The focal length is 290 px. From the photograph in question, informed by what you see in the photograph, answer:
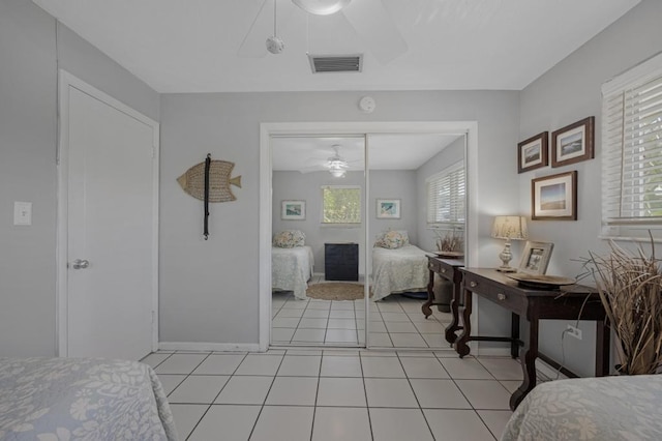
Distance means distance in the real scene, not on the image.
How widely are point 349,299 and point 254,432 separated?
221cm

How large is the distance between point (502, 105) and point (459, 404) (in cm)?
247

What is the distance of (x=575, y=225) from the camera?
202cm

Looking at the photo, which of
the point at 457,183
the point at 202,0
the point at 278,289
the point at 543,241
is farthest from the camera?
the point at 278,289

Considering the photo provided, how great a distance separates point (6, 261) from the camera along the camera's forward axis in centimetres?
147

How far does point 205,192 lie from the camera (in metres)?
2.64

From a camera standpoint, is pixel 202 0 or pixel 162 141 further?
pixel 162 141

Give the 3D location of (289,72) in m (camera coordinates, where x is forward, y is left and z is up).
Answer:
(2.35, 0.34, 1.20)

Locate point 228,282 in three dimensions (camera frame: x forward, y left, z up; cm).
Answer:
(268, 95, -57)

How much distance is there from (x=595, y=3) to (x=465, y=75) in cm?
85

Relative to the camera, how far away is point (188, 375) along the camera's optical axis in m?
2.27

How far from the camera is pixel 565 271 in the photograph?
211 cm

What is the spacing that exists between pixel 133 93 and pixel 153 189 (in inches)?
31.6

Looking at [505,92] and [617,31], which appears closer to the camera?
[617,31]

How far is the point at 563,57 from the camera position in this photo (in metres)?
2.12

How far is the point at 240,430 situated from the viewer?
1677 mm

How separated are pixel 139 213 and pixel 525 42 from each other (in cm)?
319

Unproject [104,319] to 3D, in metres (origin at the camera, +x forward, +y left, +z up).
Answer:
(2.10, 1.64, -0.72)

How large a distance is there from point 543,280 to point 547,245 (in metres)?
0.50

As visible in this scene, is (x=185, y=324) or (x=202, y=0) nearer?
(x=202, y=0)

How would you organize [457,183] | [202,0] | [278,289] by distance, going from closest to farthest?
[202,0] → [457,183] → [278,289]

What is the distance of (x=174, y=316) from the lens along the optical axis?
2.69 meters

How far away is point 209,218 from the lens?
267 cm
